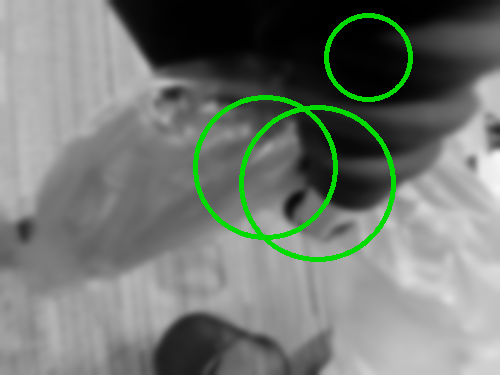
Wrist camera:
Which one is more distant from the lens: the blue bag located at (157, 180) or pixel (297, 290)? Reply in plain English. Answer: It would be pixel (297, 290).
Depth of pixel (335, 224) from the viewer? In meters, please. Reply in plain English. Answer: Depth: 0.095 m.
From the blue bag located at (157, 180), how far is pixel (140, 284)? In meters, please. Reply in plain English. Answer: About 0.533 m apart.
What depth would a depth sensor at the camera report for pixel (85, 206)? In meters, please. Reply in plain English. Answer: Approximately 0.120 m.
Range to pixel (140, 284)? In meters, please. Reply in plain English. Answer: 0.542 m, roughly.
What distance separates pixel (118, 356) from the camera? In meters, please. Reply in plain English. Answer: Pixel (118, 356) sits about 0.498 m away.
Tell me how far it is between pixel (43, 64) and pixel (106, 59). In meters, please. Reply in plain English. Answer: About 0.125 m, straight-line.
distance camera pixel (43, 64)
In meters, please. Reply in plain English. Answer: It's roughly 0.484 m from the lens.
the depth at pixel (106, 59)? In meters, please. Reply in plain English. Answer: Estimated at 0.561 m.
